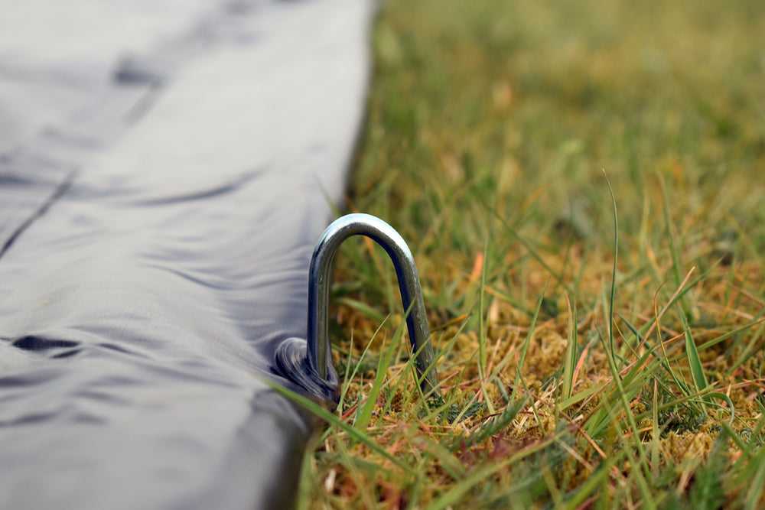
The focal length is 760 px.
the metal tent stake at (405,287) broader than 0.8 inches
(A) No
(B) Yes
B

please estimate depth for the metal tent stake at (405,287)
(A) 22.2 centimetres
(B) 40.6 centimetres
A

